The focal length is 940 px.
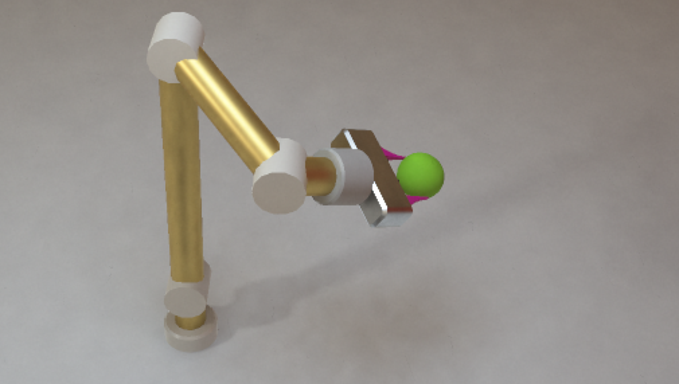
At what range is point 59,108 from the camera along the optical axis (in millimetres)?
2004

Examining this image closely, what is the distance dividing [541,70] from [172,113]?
1210mm

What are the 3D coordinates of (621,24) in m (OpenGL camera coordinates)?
(0.702, 0.418, -2.388)

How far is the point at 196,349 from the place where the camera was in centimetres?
147.4

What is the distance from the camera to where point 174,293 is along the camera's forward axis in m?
1.405

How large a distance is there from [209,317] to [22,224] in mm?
451

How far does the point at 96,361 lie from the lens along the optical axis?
1455 millimetres

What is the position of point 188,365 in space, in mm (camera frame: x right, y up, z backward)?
(-234, -271, -1458)

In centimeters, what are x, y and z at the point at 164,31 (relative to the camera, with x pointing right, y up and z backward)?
(-21.7, 20.0, -115.2)

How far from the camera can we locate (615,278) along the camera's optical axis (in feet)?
5.444

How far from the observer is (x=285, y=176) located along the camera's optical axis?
3.624ft

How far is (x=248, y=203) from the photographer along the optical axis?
177.6cm

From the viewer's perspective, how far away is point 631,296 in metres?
1.627

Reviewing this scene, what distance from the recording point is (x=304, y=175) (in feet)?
3.705
